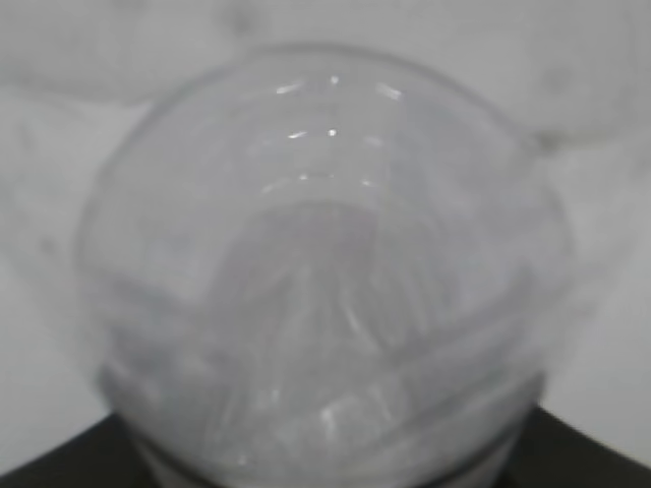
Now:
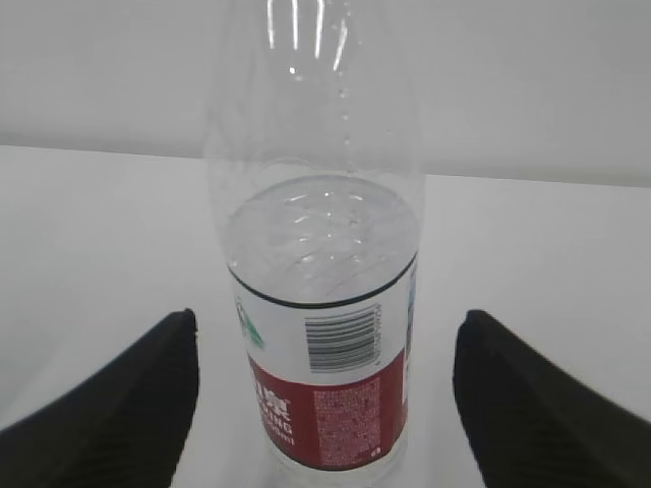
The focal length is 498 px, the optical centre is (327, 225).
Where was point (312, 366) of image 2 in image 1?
out of view
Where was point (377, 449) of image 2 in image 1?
out of view
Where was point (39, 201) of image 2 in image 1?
out of view
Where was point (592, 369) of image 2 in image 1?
out of view
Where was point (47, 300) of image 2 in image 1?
out of view
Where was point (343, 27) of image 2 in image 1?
out of view
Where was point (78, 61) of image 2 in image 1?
out of view
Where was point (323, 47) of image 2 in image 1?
out of view
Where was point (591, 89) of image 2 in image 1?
out of view
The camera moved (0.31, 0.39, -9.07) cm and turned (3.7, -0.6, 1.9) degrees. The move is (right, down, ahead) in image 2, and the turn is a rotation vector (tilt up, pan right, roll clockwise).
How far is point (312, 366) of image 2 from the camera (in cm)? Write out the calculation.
Same point in image 1: out of view, so can't triangulate
Depth by eye ≈ 15.4 cm
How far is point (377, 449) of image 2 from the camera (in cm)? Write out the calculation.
Same point in image 1: out of view, so can't triangulate
Depth by eye ≈ 19.0 cm
